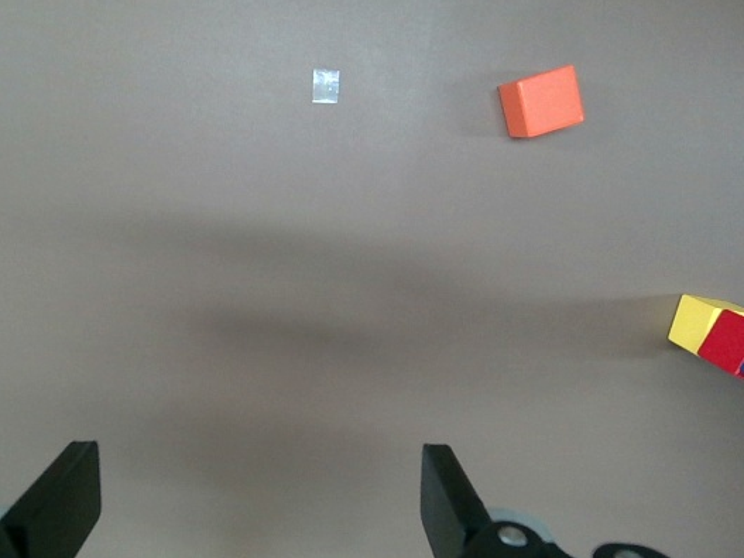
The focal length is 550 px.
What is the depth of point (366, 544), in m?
0.615
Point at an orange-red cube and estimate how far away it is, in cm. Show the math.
Location: (541, 102)
Edge pixels: (534, 74), (550, 132)
Size in the image = sqrt((550 - 534)^2 + (132 - 74)^2) = 60 px
True size: about 5.1 cm
Distance from the camera = focal length * true size / size in the image = 550 * 5.1 / 60 = 46.8 cm
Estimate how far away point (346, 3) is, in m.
0.498
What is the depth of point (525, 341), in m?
0.560
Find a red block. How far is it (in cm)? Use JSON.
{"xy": [723, 345], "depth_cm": 48.4}
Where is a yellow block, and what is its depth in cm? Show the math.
Location: (698, 312)
Edge pixels: (696, 354), (714, 300)
Size in the image = sqrt((714 - 696)^2 + (354 - 300)^2) = 57 px
True size: about 5.3 cm
Distance from the camera = focal length * true size / size in the image = 550 * 5.3 / 57 = 51.1 cm
